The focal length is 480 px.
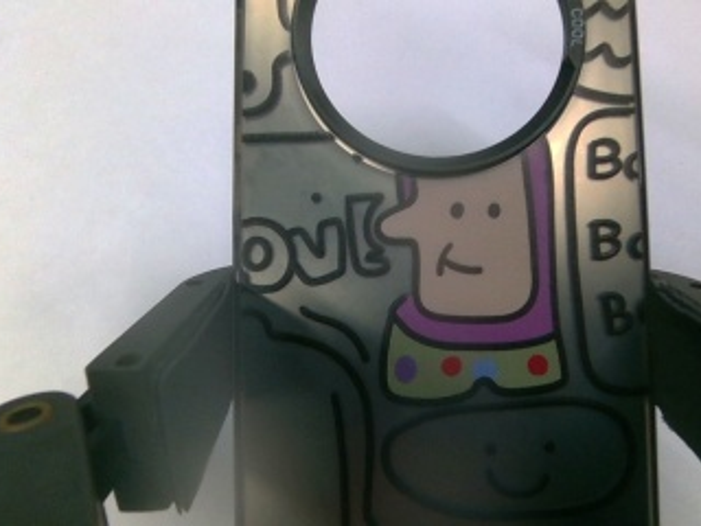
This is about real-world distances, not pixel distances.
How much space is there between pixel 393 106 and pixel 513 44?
56 mm

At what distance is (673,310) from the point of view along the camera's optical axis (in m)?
0.073

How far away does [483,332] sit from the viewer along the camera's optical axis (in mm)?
78

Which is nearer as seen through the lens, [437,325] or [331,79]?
[437,325]

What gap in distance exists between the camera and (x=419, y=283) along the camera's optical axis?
3.17 inches

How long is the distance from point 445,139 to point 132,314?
12.0 cm

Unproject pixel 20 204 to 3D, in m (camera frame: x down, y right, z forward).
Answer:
(-0.021, -0.117, 0.180)

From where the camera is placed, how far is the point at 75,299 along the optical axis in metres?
0.161

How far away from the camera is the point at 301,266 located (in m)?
0.084

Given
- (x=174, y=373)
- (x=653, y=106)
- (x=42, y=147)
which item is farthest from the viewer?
(x=42, y=147)

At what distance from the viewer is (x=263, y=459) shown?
84 millimetres

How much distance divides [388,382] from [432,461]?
0.049ft

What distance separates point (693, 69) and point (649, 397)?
15.5 cm

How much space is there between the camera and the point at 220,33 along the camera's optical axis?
0.673 feet

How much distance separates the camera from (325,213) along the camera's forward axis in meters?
0.084

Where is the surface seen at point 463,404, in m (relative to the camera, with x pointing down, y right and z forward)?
(0.024, 0.019, 0.079)

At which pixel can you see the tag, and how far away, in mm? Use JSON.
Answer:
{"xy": [445, 307], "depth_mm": 79}

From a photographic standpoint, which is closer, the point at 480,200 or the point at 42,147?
the point at 480,200
